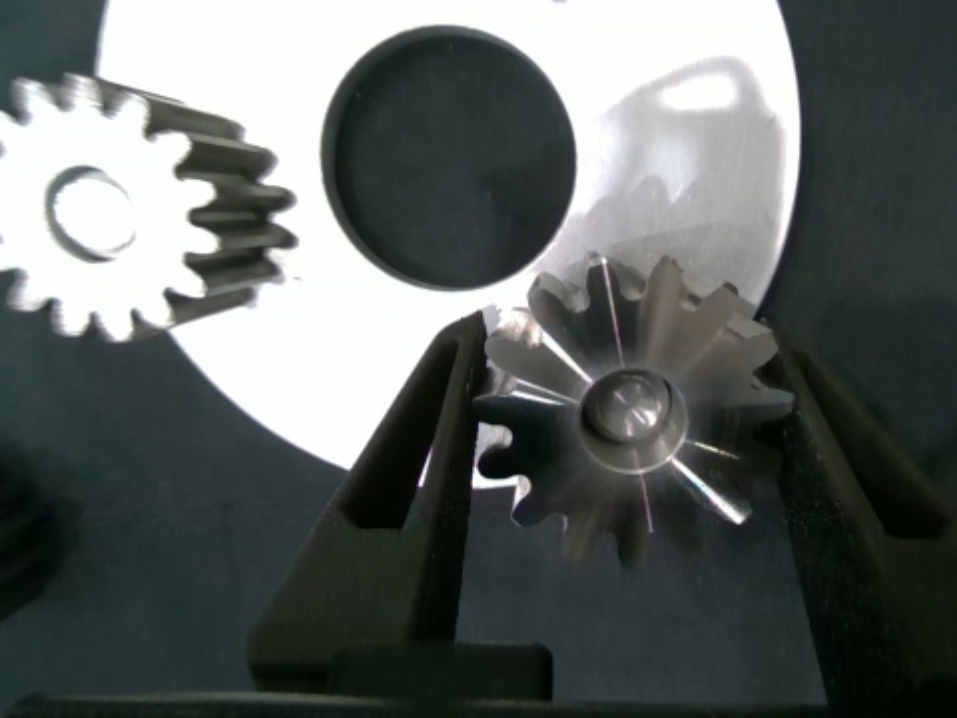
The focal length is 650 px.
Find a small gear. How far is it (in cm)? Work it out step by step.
Pixel: (629, 397)
Opposite edges: (569, 552), (680, 270)
Apparent size = sqrt((680 - 569)^2 + (552 - 270)^2) = 303 px
Real size ≈ 4.7 cm
Distance from the camera = focal length * real size / apparent size = 650 * 4.7 / 303 = 10.1 cm
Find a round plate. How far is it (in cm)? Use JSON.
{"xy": [668, 70], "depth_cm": 12.6}
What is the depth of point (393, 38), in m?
0.125
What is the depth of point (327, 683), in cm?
6.1
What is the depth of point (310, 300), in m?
0.132
